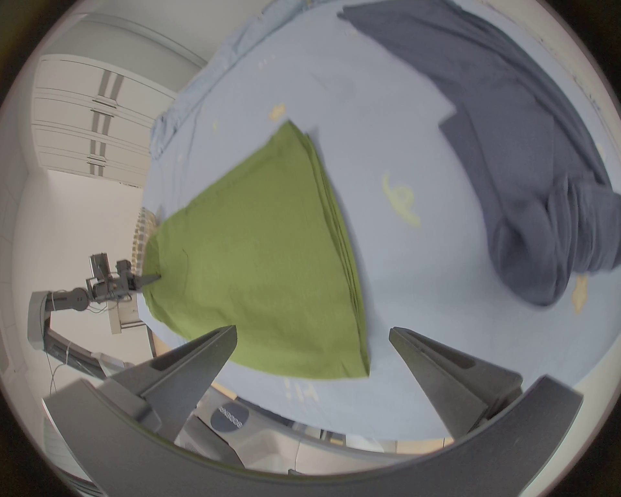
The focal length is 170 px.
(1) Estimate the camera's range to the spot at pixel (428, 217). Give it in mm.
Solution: Roughly 116 mm.
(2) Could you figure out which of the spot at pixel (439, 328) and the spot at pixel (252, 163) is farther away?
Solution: The farther one is the spot at pixel (252, 163).
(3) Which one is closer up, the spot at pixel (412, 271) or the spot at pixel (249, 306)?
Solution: The spot at pixel (412, 271) is closer.
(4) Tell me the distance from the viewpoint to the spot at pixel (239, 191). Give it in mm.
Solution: It's roughly 218 mm from the lens.
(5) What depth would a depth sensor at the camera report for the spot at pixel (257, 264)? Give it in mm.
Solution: Approximately 183 mm.
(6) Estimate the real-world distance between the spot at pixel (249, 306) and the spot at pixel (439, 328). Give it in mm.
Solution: Roughly 192 mm.
